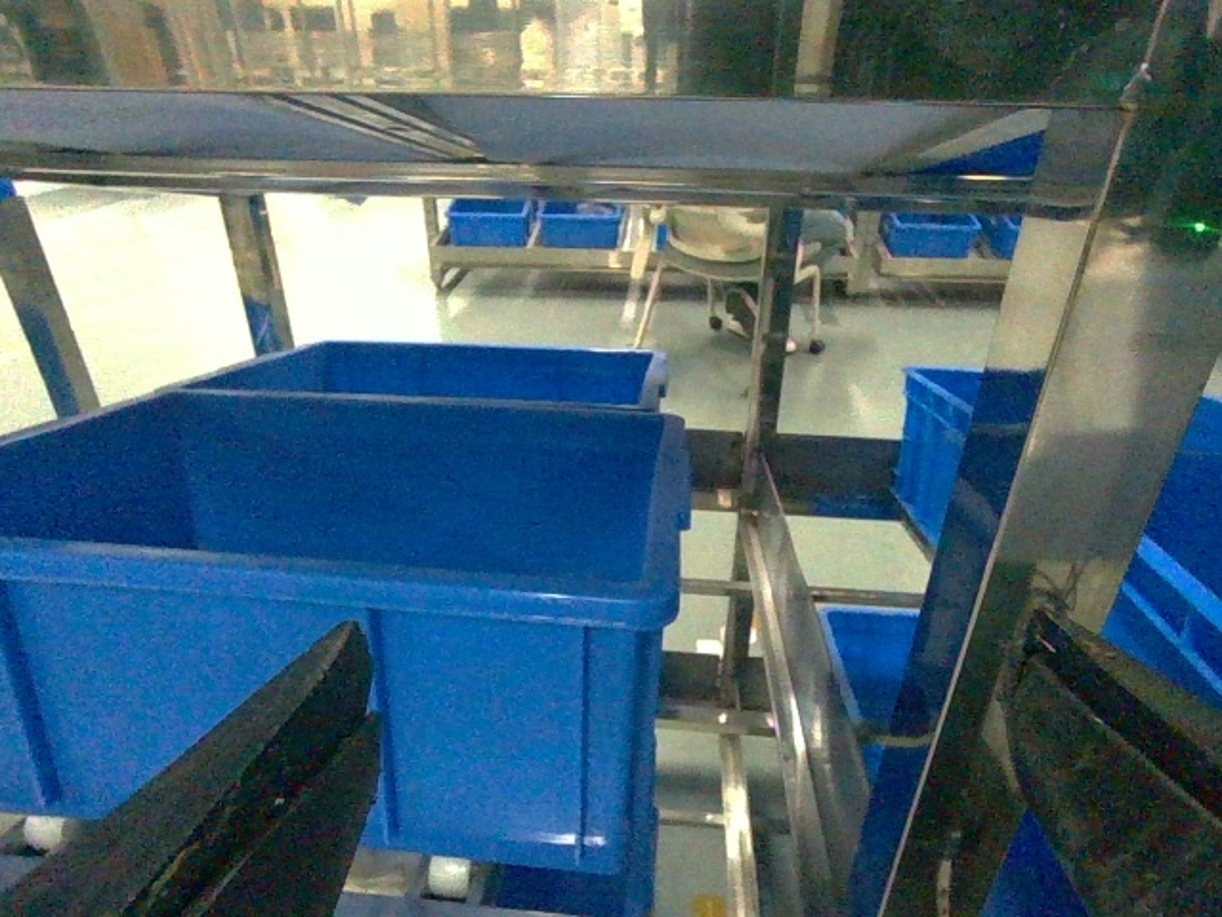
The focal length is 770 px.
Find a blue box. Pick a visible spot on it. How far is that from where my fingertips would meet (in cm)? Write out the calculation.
Where the fingertips would meet: pixel (691, 650), depth ≈ 10.0 cm
Blue box: pixel (413, 371), depth ≈ 101.7 cm
Forward = object depth - fingertip depth = 101.7 - 10.0 = 91.7 cm
Right of the fingertips ≈ -28.7 cm
Down from the fingertips ≈ -16.0 cm
Total distance = √(forward² + right² + down²) = √(91.7² + (-28.7)² + (-16.0)²) = 97.4 cm
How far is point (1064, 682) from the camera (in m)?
0.091
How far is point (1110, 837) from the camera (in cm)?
8.4
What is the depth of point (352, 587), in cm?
34.0
